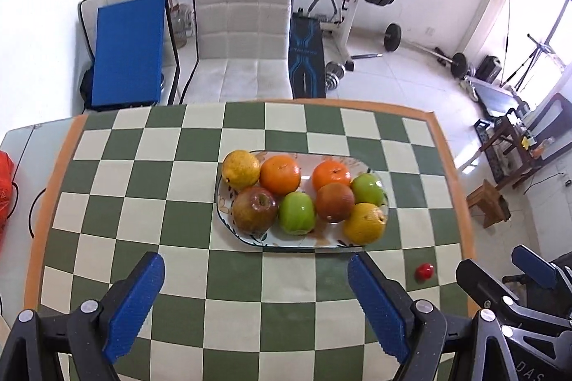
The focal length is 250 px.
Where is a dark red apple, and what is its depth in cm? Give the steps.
Position in the image: (254, 207)
Opposite edges: (254, 186), (254, 234)
Apparent size = 234 − 186 = 48 px
Physical size ≈ 6.5 cm
Depth = focal length × physical size ÷ apparent size = 250 × 6.5 ÷ 48 = 33.9 cm
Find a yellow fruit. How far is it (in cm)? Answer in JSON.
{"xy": [364, 227], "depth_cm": 31.8}
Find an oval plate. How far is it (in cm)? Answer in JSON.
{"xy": [327, 237], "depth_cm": 36.9}
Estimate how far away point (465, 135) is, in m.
1.491
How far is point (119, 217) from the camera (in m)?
0.384
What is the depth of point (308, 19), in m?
1.630
